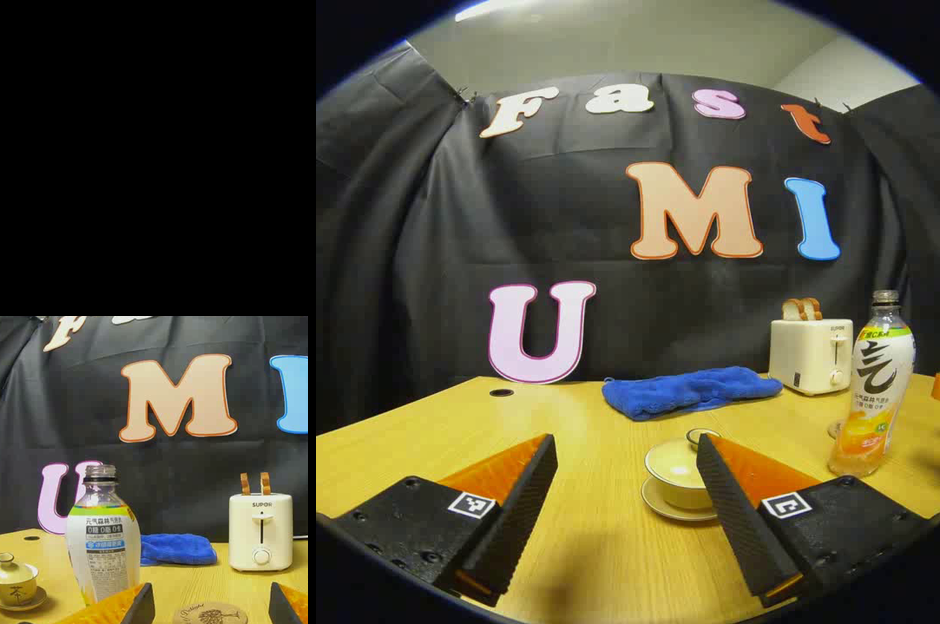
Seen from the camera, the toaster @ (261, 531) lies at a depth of 39.0 cm.
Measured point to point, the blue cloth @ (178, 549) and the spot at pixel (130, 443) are 44.4 cm apart.
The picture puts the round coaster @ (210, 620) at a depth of 23.7 cm.
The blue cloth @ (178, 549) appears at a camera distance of 54.5 cm.
